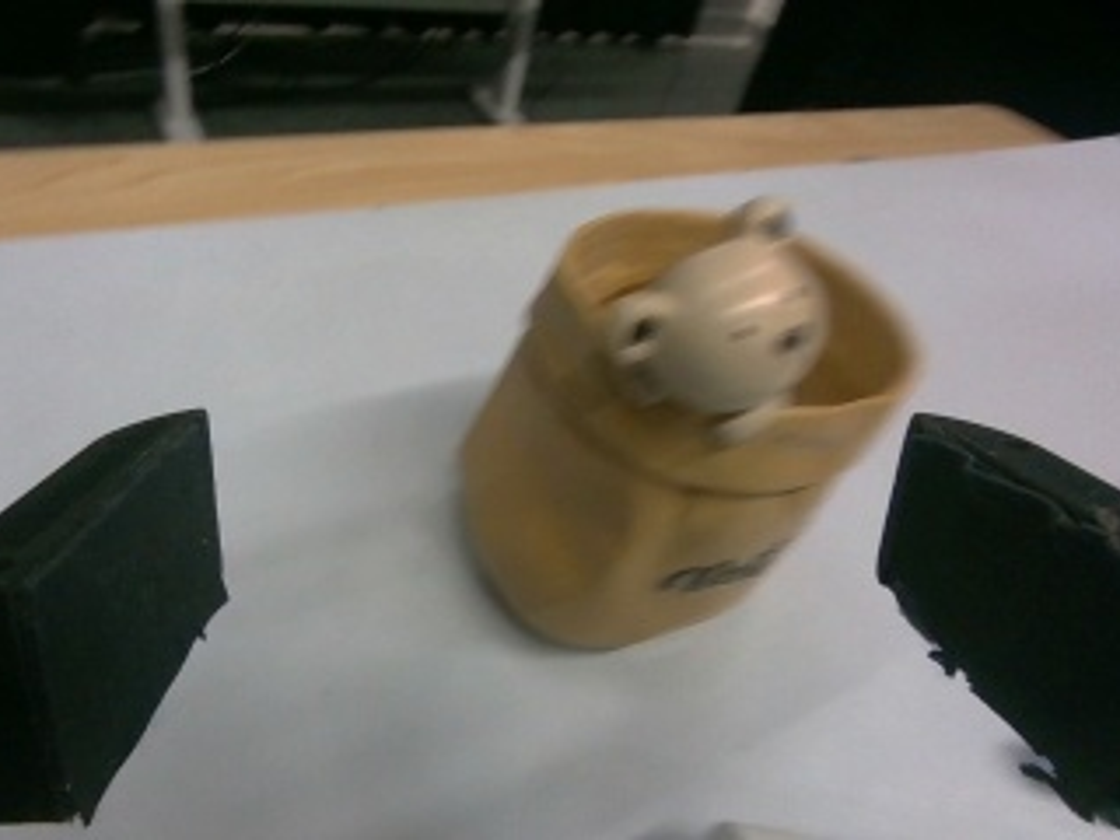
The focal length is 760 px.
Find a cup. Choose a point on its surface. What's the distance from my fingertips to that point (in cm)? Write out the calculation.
Where the fingertips would meet: pixel (544, 471), depth ≈ 11.4 cm
Cup: pixel (680, 474), depth ≈ 13.7 cm
Ahead = object depth − fingertip depth = 13.7 − 11.4 = 2.3 cm
Right of the fingertips ≈ 2.6 cm
Down from the fingertips ≈ 0.2 cm
Total distance = √(ahead² + right² + down²) = √(2.3² + 2.6² + 0.2²) = 3.5 cm
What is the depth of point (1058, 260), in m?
0.39
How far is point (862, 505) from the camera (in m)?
0.23
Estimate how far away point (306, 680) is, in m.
0.16
